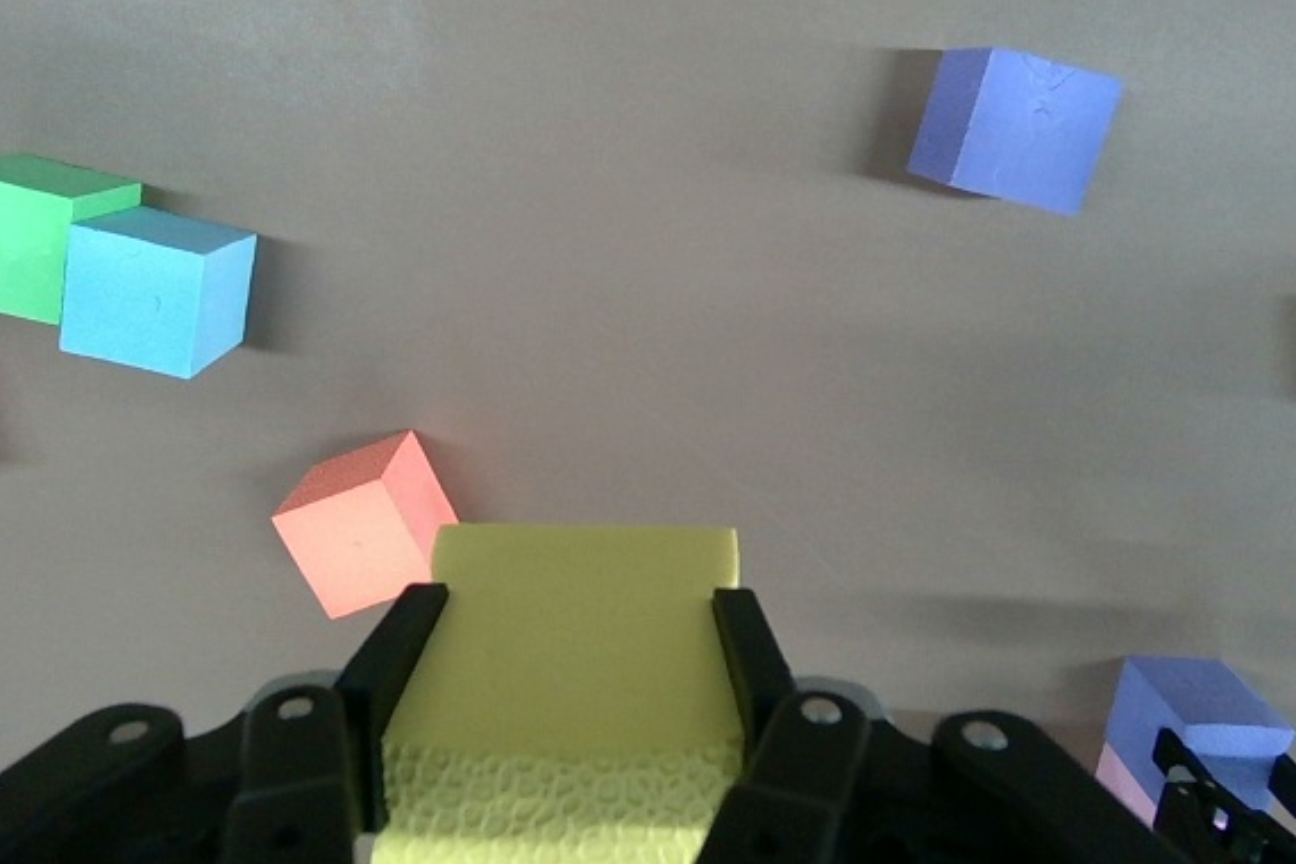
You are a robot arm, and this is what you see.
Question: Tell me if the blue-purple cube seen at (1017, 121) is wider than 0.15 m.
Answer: No.

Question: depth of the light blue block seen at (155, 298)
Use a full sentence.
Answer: The light blue block seen at (155, 298) sits 0.388 m from the camera.

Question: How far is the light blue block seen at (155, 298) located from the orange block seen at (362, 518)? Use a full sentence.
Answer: The estimated distance from the orange block seen at (362, 518) to the light blue block seen at (155, 298) is 0.137 m.

